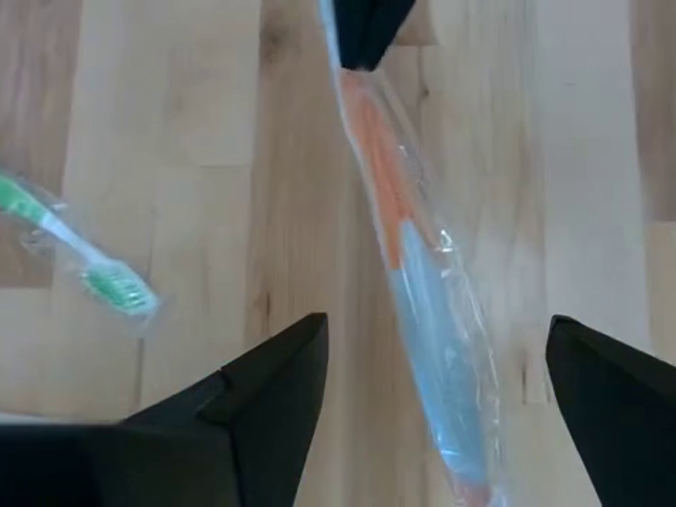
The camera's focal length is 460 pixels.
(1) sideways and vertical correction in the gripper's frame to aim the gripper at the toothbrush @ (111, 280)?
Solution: 134 mm to the left, 23 mm down
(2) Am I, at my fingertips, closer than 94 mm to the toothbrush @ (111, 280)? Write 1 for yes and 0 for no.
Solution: 0
